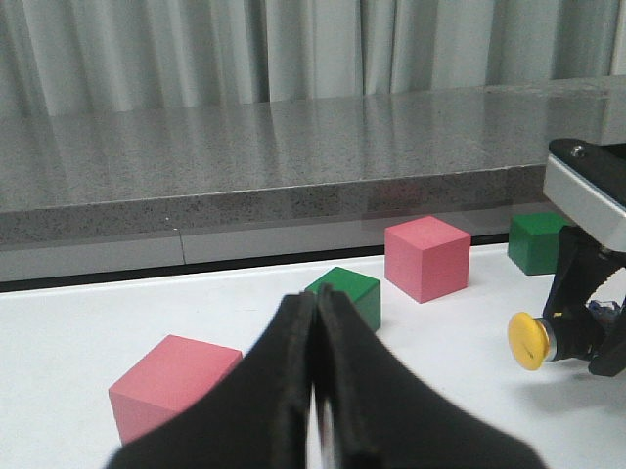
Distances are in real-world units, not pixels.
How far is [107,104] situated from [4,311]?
71.0 centimetres

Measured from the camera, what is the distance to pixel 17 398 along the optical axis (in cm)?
38.6

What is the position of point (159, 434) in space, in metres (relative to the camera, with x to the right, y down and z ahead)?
(-0.020, 0.029, 0.063)

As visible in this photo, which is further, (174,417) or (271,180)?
(271,180)

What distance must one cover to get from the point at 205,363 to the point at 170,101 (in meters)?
0.930

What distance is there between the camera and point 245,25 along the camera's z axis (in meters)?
1.058

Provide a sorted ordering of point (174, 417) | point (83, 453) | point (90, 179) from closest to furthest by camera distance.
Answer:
point (174, 417) → point (83, 453) → point (90, 179)

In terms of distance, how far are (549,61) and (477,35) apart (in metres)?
0.188

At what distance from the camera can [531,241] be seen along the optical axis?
0.494 meters

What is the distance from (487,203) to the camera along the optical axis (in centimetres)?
56.0

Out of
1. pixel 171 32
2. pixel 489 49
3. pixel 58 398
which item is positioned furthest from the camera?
pixel 489 49

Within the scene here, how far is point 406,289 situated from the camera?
1.604 feet

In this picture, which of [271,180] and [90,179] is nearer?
[271,180]

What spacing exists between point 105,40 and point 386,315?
2.974ft

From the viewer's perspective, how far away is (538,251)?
0.497 meters

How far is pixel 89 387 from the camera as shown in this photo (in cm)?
39.3

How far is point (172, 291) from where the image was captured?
52.5 cm

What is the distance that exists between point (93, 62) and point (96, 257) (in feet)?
2.287

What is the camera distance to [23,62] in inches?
41.96

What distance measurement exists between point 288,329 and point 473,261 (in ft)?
1.591

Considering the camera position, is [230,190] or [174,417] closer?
[174,417]

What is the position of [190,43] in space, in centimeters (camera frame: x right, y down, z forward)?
(-27.3, -37.5, 106.6)

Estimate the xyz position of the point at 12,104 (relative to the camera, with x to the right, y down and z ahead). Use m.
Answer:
(-0.676, -0.244, 1.084)
